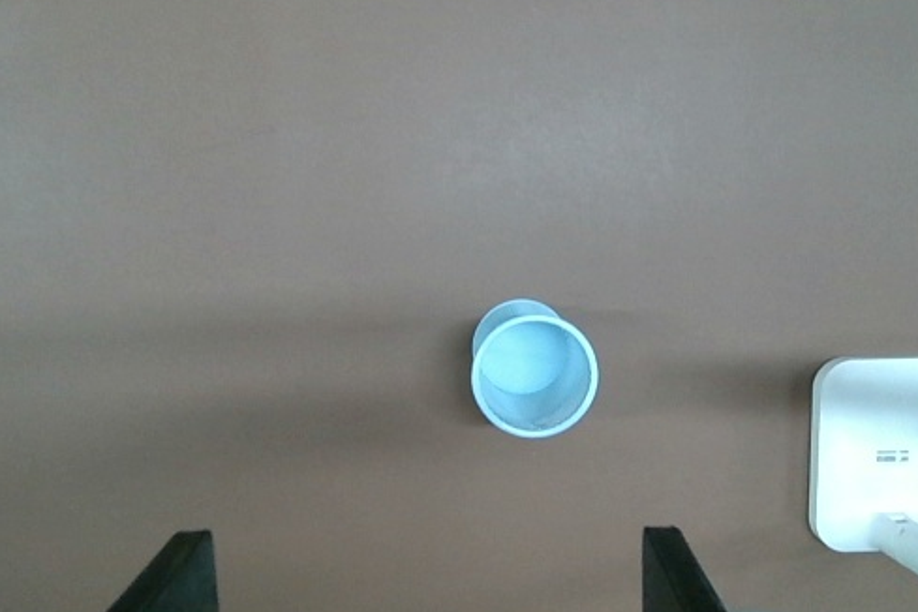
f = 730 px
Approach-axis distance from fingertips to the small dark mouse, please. I don't see the small dark mouse anywhere in the frame.
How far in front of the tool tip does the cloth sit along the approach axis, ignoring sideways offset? I can't find the cloth in this picture.
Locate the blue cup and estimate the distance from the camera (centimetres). (534, 368), 59.6 centimeters
